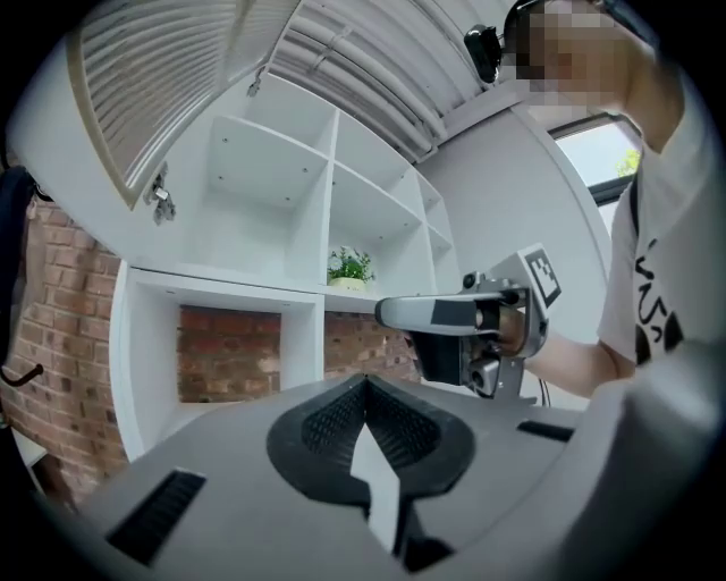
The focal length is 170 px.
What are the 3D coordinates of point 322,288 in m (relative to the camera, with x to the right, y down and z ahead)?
(-0.067, -0.001, 0.283)

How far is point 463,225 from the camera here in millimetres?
1058

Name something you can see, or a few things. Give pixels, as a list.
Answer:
- door (170,81)

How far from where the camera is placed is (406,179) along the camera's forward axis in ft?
2.282

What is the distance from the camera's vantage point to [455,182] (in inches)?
44.33

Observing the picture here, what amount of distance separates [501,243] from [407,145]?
1023 mm

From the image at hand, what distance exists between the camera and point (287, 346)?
368 mm

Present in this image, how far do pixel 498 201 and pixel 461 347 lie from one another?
4.076 ft

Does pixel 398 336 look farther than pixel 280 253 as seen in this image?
Yes

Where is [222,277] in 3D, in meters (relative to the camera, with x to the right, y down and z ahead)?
(-0.183, -0.016, 0.188)

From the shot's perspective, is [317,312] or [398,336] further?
[398,336]

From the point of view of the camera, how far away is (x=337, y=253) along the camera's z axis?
514 millimetres

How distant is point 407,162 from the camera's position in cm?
65.7

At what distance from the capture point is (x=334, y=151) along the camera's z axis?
366mm

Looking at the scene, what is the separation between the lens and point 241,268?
15.86 inches

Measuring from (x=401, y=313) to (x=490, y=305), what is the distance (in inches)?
3.15

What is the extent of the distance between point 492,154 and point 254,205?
1564mm

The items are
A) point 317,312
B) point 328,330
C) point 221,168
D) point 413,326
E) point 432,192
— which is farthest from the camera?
point 432,192
